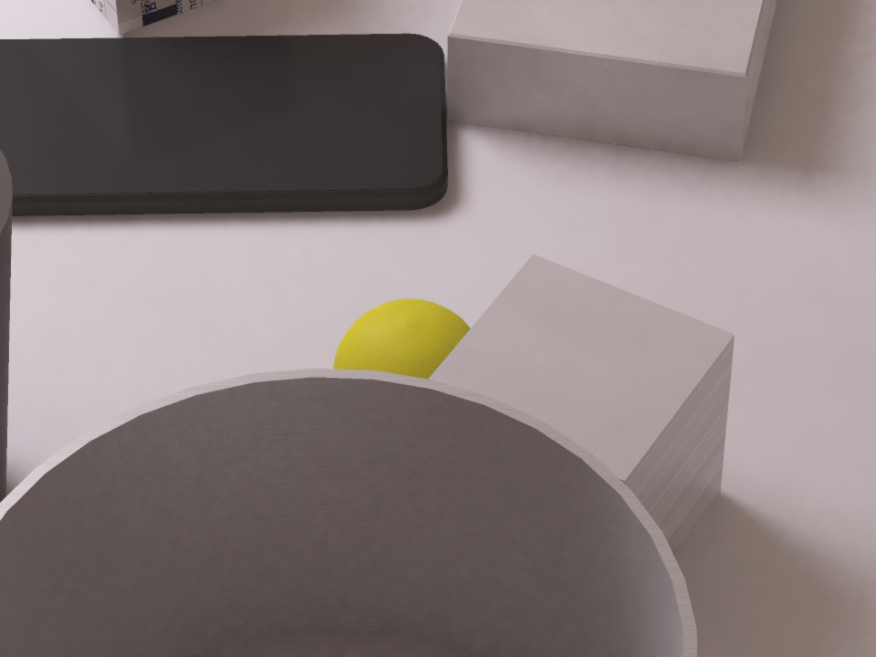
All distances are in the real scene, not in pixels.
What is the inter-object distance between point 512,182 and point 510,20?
0.050m

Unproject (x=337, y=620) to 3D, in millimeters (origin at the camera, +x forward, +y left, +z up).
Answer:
(788, 26, -76)

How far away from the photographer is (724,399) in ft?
2.628

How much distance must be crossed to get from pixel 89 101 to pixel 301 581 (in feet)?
0.726

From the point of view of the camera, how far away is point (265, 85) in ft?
3.091

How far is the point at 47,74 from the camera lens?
3.105 feet

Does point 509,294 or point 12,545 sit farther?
point 509,294

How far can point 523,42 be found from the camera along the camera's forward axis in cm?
91.4

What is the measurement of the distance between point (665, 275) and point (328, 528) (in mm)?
172

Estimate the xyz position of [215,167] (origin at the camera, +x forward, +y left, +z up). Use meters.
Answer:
(0.915, 0.067, 0.049)

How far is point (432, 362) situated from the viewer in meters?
0.812

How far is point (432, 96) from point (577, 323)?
0.549ft

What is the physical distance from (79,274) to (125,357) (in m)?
0.038

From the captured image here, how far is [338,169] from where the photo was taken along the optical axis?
914 mm

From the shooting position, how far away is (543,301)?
2.615 feet

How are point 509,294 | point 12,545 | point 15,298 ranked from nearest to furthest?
point 12,545 → point 509,294 → point 15,298

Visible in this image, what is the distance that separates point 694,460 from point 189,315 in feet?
0.549

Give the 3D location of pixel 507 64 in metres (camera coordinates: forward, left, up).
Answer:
(0.920, -0.021, 0.080)

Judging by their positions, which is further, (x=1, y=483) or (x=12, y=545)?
(x=1, y=483)

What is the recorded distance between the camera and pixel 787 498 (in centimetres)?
82.8

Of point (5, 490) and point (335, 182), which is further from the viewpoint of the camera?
point (335, 182)

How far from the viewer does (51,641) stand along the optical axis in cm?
73.9

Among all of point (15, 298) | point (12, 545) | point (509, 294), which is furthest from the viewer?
point (15, 298)
